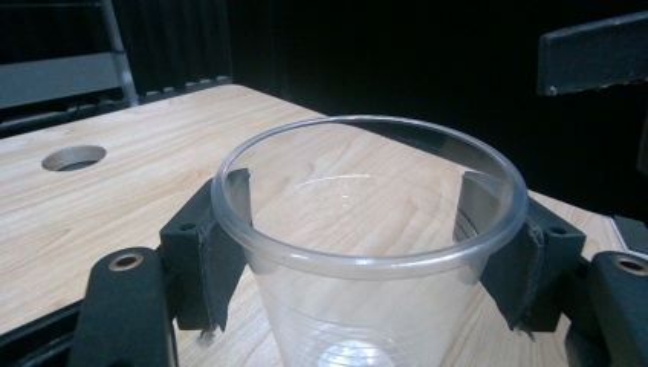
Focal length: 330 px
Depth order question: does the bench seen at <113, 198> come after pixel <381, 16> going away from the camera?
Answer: No
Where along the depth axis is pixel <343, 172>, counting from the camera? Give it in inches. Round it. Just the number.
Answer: 4
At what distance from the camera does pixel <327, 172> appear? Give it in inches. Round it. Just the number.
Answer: 4
